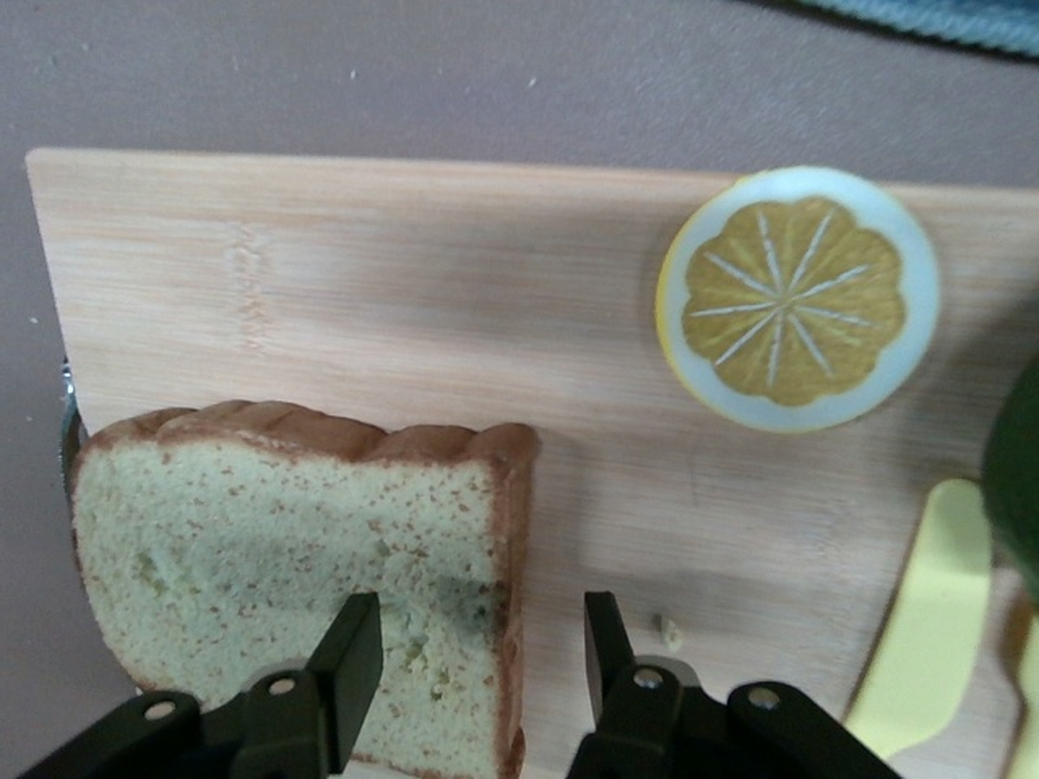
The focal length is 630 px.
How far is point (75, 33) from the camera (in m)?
0.172
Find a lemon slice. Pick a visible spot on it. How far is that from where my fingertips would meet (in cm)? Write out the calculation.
Where the fingertips would meet: at (481, 620), depth ≈ 16.4 cm
Lemon slice: at (799, 284), depth ≈ 13.6 cm
Forward = object depth − fingertip depth = 13.6 − 16.4 = -2.8 cm
Right of the fingertips ≈ 7.1 cm
Down from the fingertips ≈ -8.3 cm
Distance = √(forward² + right² + down²) = √((-2.8)² + 7.1² + (-8.3)²) = 11.3 cm
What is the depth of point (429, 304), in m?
0.161
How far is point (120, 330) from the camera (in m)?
0.187
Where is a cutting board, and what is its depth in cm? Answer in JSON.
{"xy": [387, 292], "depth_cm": 16.3}
